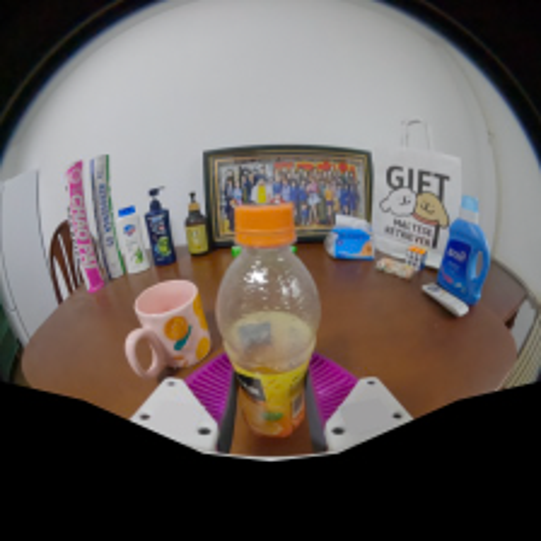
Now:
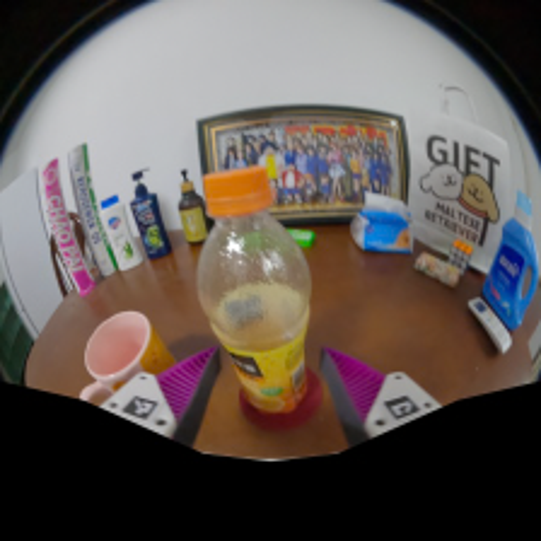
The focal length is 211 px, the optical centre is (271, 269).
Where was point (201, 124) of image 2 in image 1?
[207, 156]
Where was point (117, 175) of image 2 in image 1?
[123, 190]
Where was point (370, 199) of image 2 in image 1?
[340, 219]
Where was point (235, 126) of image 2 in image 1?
[234, 160]
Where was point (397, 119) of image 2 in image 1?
[365, 154]
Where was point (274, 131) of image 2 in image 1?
[265, 166]
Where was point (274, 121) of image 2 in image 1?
[265, 158]
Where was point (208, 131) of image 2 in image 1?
[212, 162]
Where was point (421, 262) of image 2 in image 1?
[381, 263]
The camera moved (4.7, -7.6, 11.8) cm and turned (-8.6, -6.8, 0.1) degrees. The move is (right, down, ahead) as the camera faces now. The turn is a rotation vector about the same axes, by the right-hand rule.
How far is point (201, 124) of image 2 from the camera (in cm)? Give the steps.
Match in image 1: (207, 156)
Lens distortion: too large to triangulate
Depth ≈ 46.1 cm
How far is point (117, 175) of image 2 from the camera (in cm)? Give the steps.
Match in image 1: (123, 190)
Lens distortion: too large to triangulate
Depth ≈ 58.3 cm
